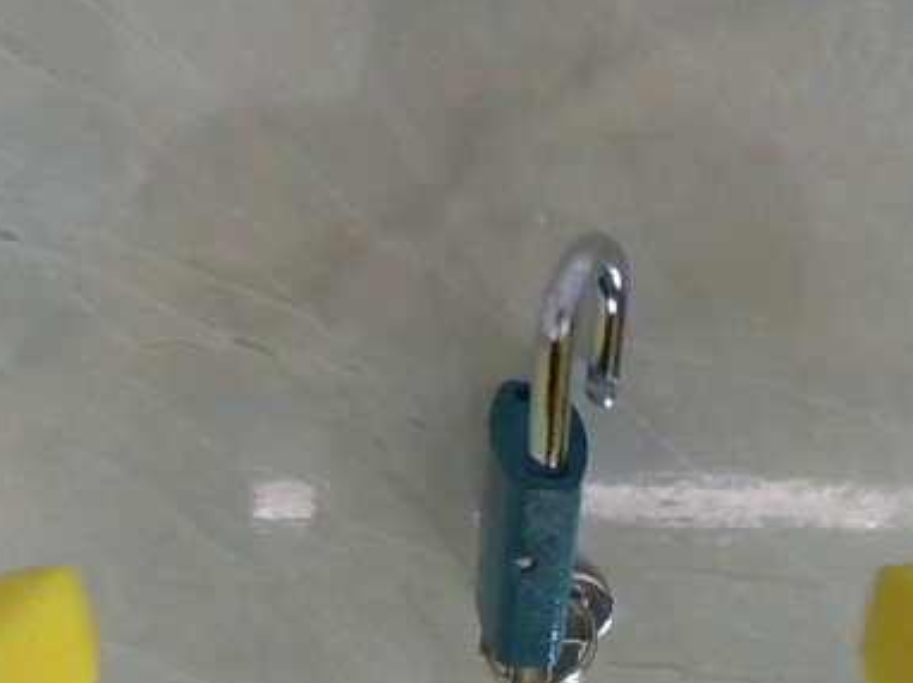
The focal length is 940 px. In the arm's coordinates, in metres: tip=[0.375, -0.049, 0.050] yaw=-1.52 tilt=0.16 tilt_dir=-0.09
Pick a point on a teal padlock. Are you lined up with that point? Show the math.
Teal padlock: pixel (531, 533)
Spot straight below the gripper: (472, 533)
Error right in the image ~ 0.006 m
Error up in the image ~ 0.004 m
Image right, in the arm's axes = (cos(yaw), sin(yaw)) = (cos(-1.52), sin(-1.52)) = (0.051, -0.999)
Image up, in the arm's axes = (-sin(yaw), cos(yaw)) = (0.999, 0.051)
Move = error right * image right + error up * image up = 0.006 * (0.051, -0.999) + 0.004 * (0.999, 0.051) = (0.004, -0.006) m
Goal = tip + move = (0.375, -0.049) + (0.004, -0.006) = (0.379, -0.055) m
Length of the move = sqrt(0.004**2 + (-0.006)**2) = 0.007 m
Lined up (within 0.02 m)? 0.007 < 0.02, so yes
